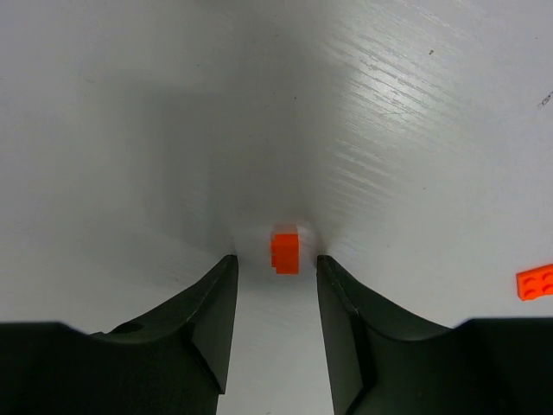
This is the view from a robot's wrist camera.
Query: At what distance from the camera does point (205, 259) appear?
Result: I'd say 0.150 m.
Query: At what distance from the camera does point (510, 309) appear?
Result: I'd say 0.166 m.
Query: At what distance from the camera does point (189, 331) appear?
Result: I'd say 0.072 m.
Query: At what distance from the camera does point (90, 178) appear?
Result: I'd say 0.129 m.
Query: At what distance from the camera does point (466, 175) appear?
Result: I'd say 0.129 m.
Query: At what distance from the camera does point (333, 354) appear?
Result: I'd say 0.106 m.
